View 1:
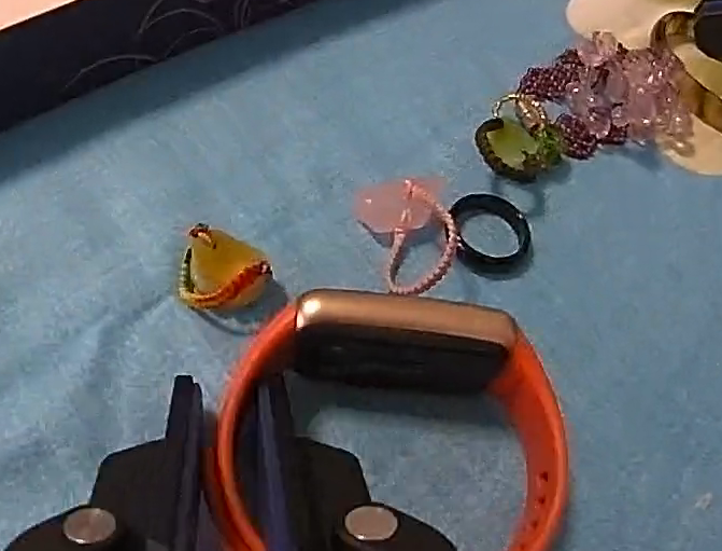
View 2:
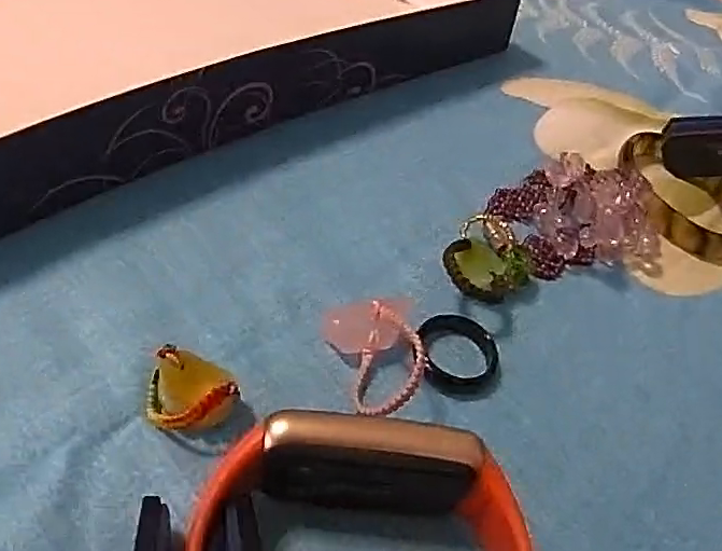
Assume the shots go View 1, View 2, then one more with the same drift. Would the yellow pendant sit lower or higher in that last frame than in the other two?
Lower.

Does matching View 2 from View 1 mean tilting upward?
Yes.

